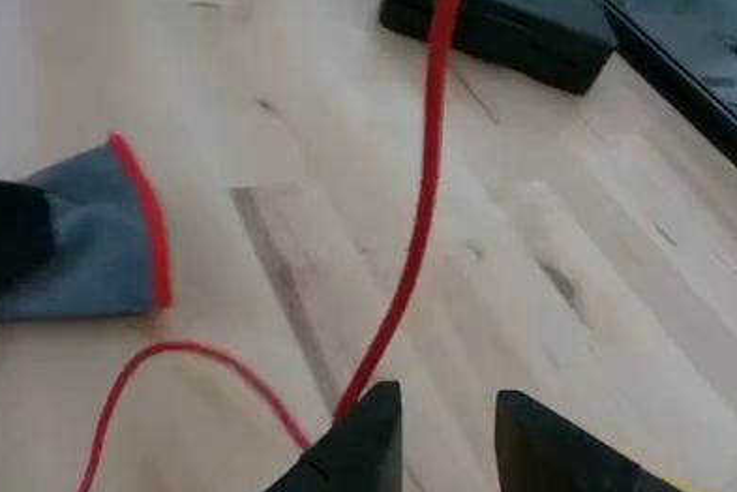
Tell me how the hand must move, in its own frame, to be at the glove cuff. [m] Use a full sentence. Relative to the gripper's fingertips, the glove cuff is positioned 0.113 m to the left, 0.003 m up and 0.101 m forward.
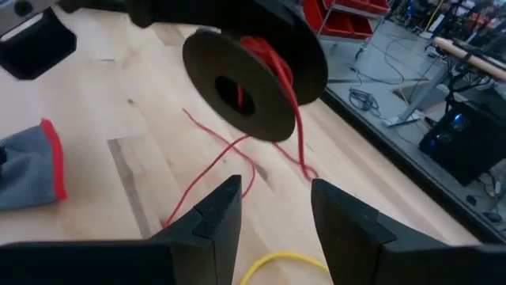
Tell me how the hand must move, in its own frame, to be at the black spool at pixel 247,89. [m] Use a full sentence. Relative to the gripper's fingertips, the black spool at pixel 247,89 is positioned 0.014 m to the left, 0.037 m up and 0.026 m forward.
